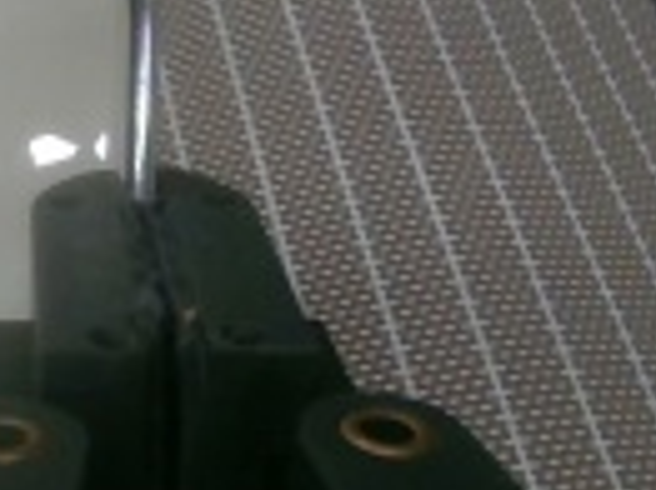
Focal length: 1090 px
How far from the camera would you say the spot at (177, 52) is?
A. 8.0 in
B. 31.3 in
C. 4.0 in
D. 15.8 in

A

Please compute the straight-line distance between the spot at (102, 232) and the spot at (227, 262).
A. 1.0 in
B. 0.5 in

B

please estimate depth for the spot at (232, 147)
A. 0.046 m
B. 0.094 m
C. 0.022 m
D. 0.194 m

D

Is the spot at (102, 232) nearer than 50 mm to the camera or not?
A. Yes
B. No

B

